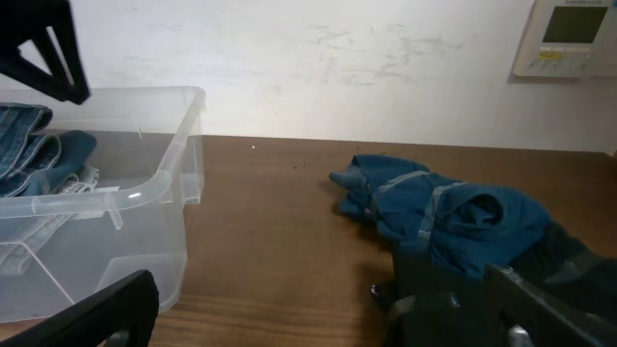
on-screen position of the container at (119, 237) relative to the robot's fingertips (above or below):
above
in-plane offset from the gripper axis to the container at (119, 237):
left: 132 millimeters, down: 61 millimeters
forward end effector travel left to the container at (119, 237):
107 millimeters
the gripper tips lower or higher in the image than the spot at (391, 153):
lower
